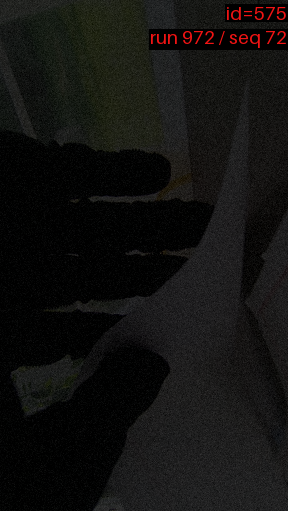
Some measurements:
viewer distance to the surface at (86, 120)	29.3 cm
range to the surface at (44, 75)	26.8 cm
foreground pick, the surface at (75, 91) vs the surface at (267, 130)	the surface at (267, 130)
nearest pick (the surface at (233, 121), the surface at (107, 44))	the surface at (233, 121)
